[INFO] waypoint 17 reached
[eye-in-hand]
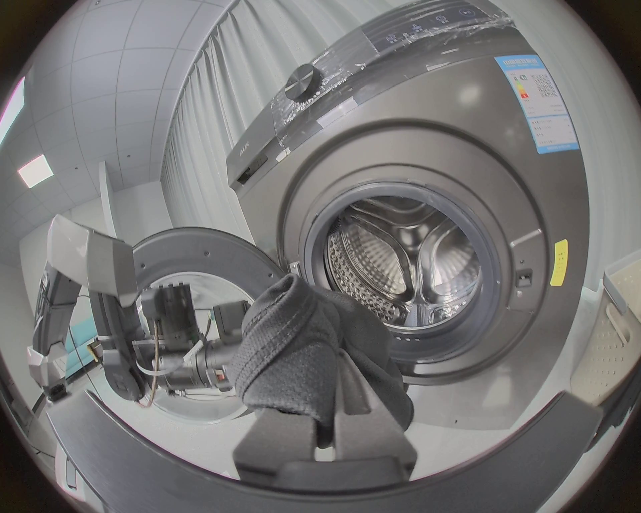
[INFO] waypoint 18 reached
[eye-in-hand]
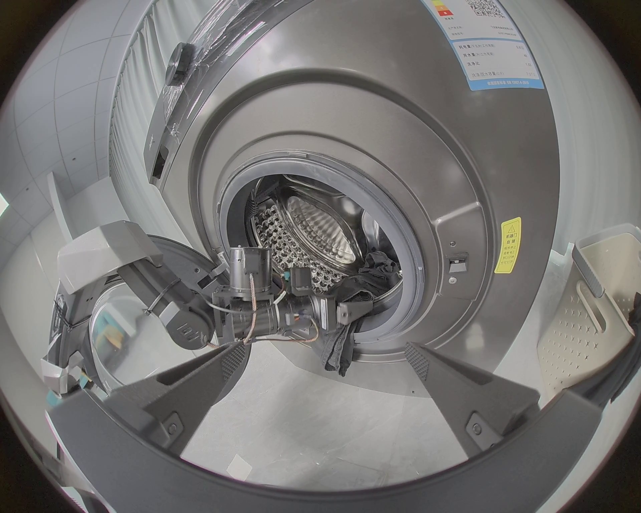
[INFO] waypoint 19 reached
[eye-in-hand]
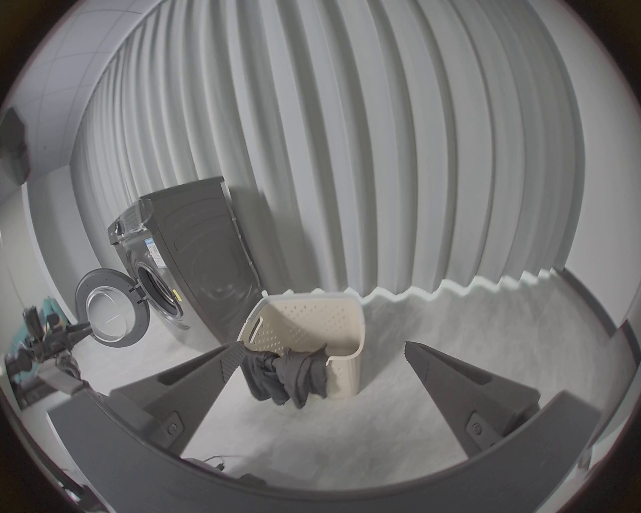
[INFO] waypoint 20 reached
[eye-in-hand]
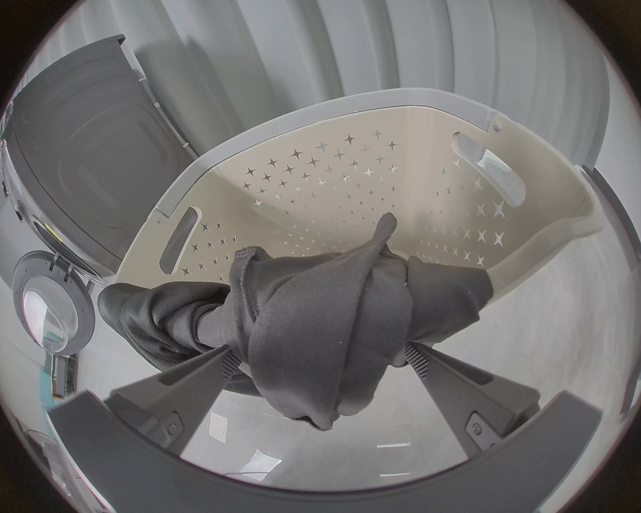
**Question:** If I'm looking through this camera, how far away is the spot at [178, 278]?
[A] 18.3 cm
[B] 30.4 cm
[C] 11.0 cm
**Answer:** [A]

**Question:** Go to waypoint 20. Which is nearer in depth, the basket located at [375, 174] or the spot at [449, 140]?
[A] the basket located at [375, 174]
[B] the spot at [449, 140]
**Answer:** [B]

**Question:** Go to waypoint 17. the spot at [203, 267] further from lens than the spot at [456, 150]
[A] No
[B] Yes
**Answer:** [B]

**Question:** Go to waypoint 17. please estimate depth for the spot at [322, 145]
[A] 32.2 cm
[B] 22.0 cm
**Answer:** [B]

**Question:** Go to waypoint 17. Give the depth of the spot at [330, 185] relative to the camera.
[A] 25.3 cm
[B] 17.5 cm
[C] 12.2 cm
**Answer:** [A]

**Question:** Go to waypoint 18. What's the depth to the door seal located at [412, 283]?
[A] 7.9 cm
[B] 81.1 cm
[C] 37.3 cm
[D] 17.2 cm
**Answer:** [D]

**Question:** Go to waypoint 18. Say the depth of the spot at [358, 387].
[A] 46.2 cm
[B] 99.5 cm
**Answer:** [A]

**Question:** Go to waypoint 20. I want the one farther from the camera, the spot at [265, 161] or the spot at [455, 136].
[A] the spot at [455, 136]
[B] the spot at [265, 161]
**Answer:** [B]

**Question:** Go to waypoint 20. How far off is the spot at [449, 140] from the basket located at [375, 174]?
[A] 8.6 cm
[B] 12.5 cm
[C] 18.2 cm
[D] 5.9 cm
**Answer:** [B]

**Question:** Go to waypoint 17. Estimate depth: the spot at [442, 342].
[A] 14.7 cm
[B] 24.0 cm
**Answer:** [B]

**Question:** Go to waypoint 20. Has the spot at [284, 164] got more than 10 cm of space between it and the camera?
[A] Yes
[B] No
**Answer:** [A]

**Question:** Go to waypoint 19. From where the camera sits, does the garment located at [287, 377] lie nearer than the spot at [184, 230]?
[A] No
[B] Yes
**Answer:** [B]

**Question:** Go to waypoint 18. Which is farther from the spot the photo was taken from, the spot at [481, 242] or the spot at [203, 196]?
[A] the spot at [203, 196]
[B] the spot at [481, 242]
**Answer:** [A]

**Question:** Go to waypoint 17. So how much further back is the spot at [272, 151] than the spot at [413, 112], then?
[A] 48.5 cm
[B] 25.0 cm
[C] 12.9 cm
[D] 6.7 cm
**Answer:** [C]

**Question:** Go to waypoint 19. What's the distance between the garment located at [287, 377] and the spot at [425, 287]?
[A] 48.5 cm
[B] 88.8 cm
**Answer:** [B]

